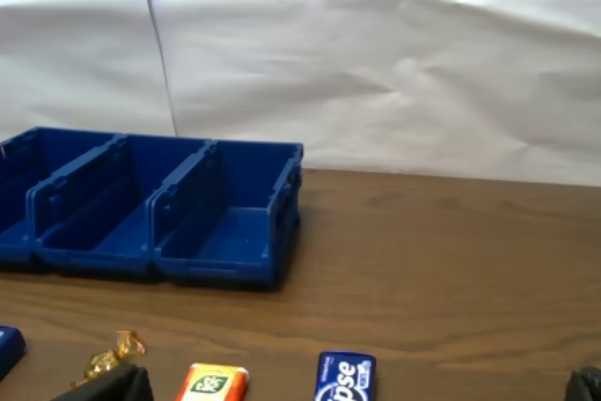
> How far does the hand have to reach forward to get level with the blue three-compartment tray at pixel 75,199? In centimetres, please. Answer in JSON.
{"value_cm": 28.6}
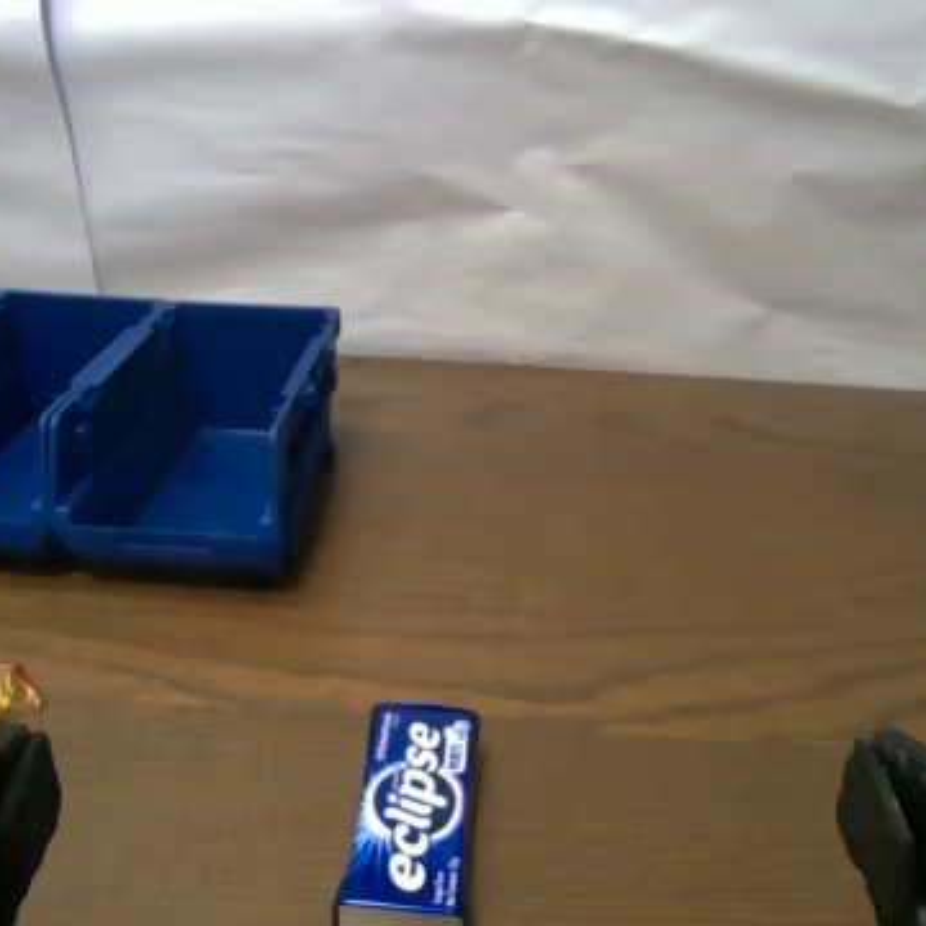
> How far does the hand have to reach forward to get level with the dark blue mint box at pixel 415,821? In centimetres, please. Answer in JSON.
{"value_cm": 10.2}
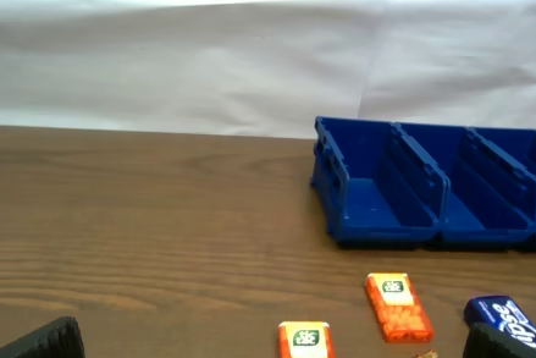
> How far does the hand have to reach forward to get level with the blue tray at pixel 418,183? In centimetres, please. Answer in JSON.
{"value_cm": 30.9}
